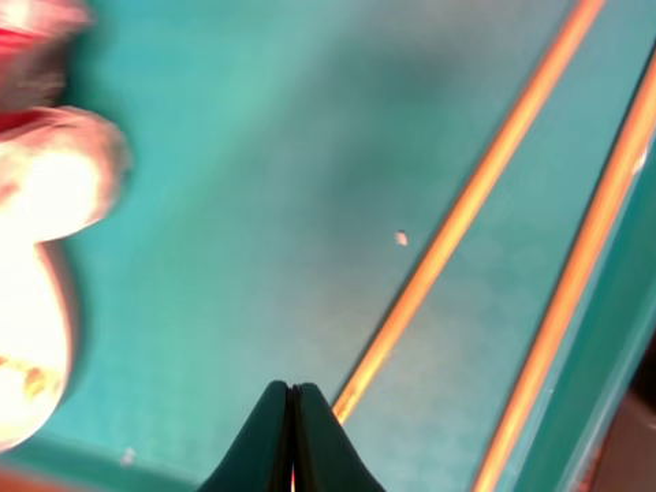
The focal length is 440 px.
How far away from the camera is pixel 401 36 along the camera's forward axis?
153 mm

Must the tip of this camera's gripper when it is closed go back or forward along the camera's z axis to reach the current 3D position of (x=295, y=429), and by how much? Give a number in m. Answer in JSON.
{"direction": "back", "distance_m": 0.018}

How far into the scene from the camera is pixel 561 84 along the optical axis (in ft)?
0.495

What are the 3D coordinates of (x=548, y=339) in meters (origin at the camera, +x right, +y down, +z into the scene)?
(0.085, 0.036, 0.179)

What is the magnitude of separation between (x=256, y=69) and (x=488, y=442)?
0.186 meters

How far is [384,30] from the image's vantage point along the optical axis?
6.01 inches

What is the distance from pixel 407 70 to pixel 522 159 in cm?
5.1

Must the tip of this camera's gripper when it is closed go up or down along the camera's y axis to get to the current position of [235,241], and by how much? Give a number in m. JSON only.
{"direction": "up", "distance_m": 0.036}

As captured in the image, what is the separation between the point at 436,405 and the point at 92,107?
0.644 feet

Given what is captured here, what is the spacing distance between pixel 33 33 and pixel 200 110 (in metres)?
0.065

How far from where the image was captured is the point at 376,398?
0.205 metres

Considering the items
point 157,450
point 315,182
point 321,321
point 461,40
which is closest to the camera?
point 461,40

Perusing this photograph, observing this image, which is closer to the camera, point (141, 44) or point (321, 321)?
point (141, 44)

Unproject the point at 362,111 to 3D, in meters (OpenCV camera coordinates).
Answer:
(0.012, -0.049, 0.163)

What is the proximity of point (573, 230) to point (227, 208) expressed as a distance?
0.132 metres

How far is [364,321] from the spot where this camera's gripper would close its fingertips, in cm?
10.1

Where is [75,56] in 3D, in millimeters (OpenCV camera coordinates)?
(-102, -77, 170)

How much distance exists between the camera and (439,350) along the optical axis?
0.628 feet

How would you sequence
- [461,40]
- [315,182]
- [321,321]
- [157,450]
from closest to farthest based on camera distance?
[461,40] → [315,182] → [321,321] → [157,450]

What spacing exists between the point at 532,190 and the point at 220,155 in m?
0.118

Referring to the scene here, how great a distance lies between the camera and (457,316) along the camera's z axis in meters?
0.185

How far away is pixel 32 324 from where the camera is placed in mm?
212

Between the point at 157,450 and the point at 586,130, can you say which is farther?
the point at 157,450

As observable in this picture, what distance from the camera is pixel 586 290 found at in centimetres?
17.1

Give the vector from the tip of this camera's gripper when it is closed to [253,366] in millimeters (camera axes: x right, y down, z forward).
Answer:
(-28, 23, 115)

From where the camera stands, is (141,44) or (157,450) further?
(157,450)

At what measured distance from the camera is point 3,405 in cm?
23.6
